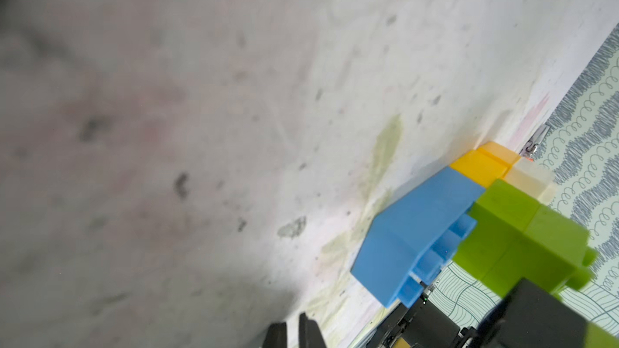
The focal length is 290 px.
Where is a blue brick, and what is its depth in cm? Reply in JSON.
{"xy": [419, 230], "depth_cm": 10.4}
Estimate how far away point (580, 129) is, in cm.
50.5
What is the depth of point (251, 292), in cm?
7.0
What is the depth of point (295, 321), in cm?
10.6
